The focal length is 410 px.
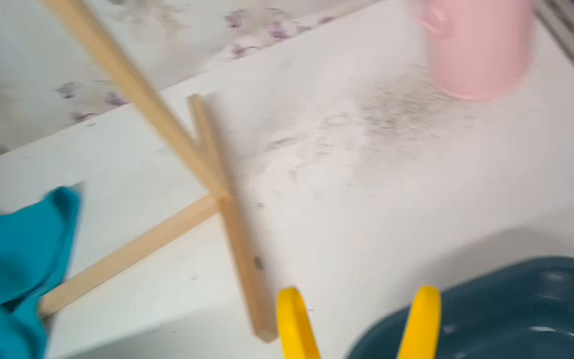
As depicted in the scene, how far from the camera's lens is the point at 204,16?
20.58 inches

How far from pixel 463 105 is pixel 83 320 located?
375 mm

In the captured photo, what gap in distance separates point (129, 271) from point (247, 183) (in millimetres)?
128

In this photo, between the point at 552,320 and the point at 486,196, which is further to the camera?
the point at 486,196

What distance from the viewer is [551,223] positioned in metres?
0.26

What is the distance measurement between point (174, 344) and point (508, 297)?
250 millimetres

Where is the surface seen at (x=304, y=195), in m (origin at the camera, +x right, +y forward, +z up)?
(0.018, 0.361, -0.014)

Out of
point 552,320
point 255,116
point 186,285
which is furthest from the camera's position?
point 255,116

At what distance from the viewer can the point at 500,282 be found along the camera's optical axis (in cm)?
19.5

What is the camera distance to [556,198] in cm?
26.6

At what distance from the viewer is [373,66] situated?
1.363ft

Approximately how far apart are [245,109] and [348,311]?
0.25 meters

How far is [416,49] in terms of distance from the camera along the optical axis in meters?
0.40

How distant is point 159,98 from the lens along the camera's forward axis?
302mm

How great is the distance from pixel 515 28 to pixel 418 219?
0.503ft

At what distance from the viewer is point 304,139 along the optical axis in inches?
15.65

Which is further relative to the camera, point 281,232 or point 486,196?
point 281,232

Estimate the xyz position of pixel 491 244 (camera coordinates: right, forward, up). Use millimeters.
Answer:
(146, 268, -43)

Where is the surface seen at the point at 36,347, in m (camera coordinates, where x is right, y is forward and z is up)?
(-0.206, 0.381, -0.134)

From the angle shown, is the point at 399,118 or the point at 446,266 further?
the point at 399,118

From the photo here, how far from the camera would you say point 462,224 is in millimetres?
285

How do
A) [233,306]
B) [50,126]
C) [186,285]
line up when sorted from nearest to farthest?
1. [233,306]
2. [186,285]
3. [50,126]

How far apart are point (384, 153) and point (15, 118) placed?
502 mm
